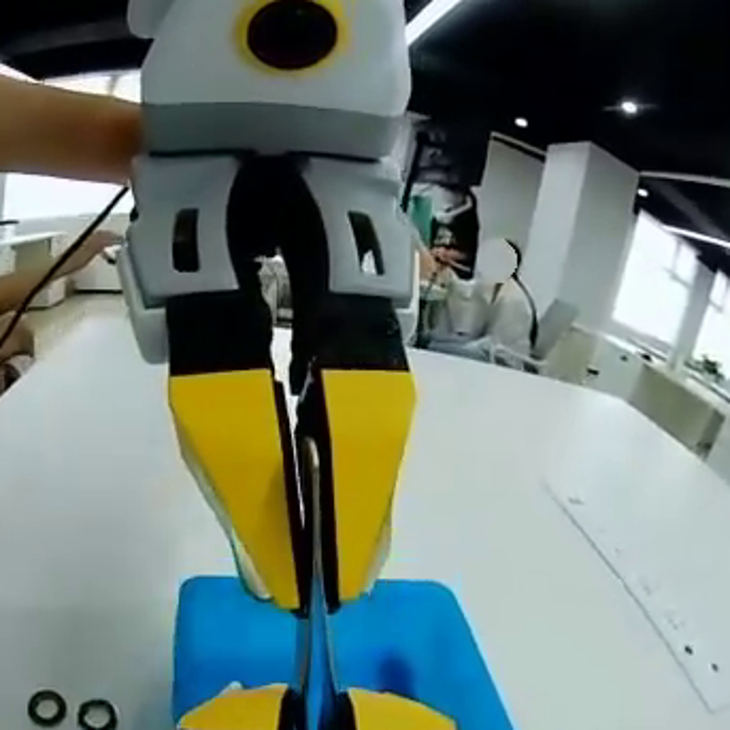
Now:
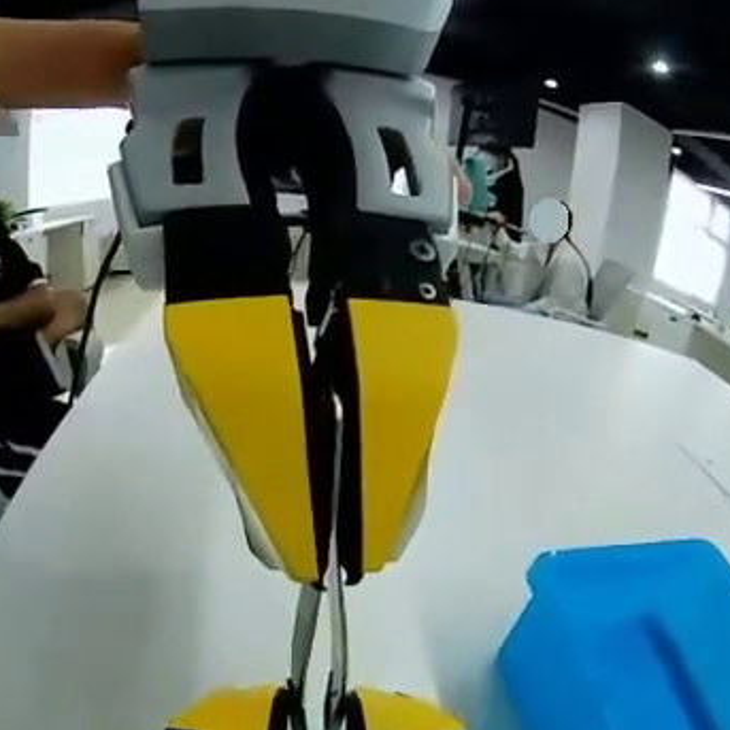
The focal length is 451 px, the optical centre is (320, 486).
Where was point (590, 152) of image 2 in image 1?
[553, 192]
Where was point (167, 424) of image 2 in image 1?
[26, 453]
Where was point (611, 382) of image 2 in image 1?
[488, 420]
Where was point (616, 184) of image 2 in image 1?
[577, 224]
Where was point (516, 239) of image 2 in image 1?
[464, 277]
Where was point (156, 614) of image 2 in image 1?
out of view
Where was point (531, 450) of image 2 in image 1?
hidden
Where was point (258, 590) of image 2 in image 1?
[37, 585]
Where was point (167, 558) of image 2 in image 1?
out of view
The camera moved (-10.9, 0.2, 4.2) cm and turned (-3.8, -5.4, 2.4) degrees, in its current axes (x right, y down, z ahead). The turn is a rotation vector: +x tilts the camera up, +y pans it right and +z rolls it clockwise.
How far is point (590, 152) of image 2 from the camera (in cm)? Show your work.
Match in image 1: (553, 192)
Lens distortion: too large to triangulate
Depth by eye ≈ 266.1 cm
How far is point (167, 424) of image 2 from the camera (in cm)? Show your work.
Match in image 1: (26, 453)
Lens distortion: too large to triangulate
Depth by eye ≈ 29.0 cm
